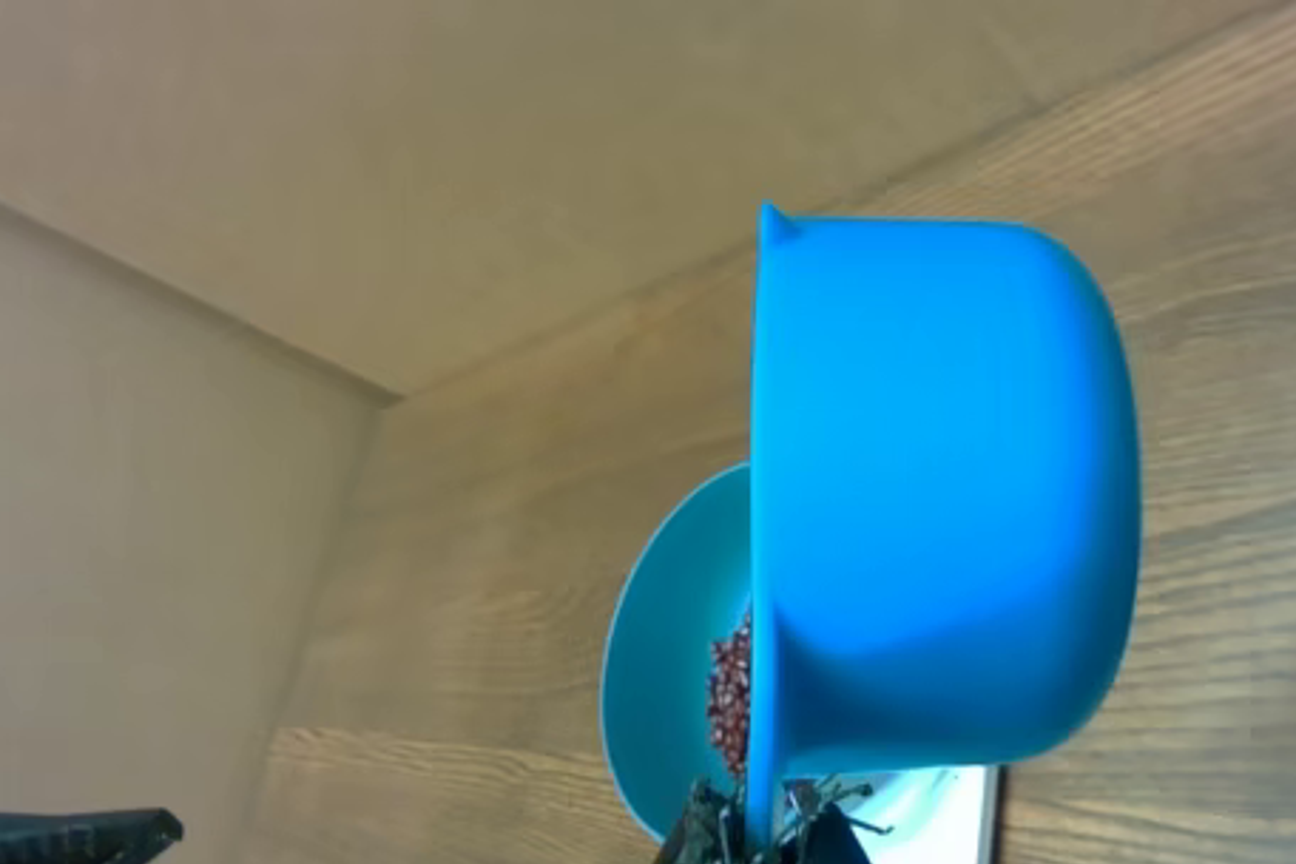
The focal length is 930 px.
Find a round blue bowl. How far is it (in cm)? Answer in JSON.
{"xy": [686, 598], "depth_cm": 46.3}
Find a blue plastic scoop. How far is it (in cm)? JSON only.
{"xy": [945, 422], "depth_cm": 10.4}
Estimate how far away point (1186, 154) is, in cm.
44.3
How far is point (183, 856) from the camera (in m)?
0.906
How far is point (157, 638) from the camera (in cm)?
90.8
